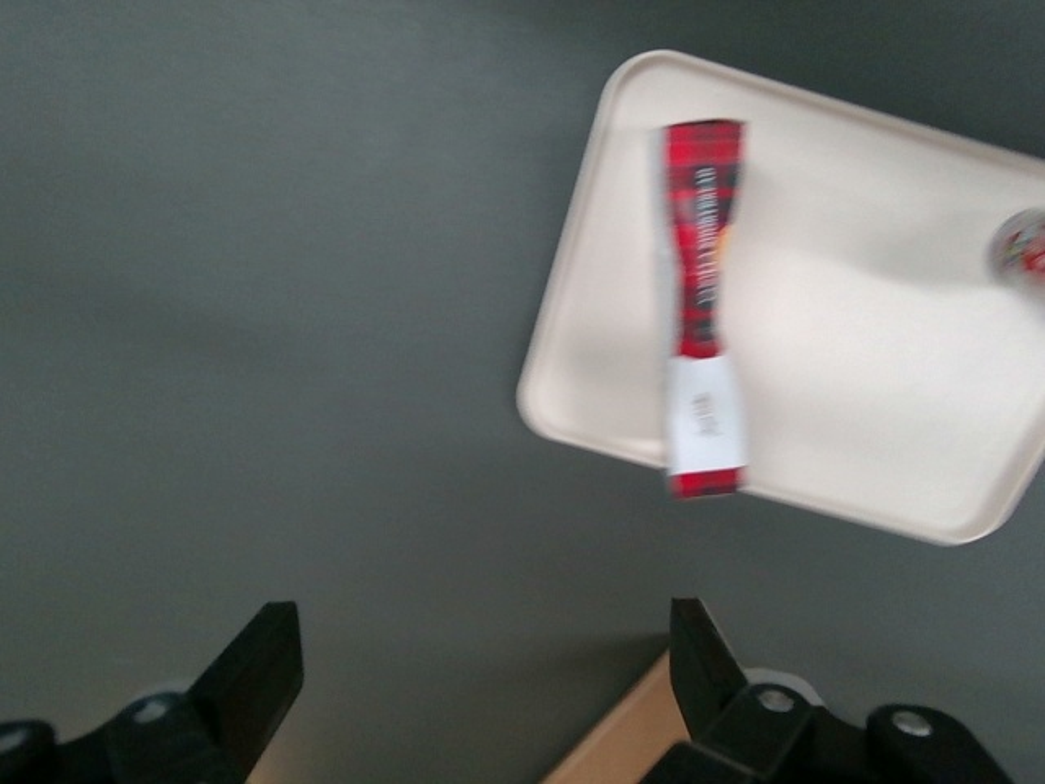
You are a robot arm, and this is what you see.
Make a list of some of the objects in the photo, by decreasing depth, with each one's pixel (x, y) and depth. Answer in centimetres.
- brown cardboard box: [647, 721]; 51.1 cm
- red plaid packet: [706, 438]; 46.8 cm
- white tray: [890, 381]; 45.0 cm

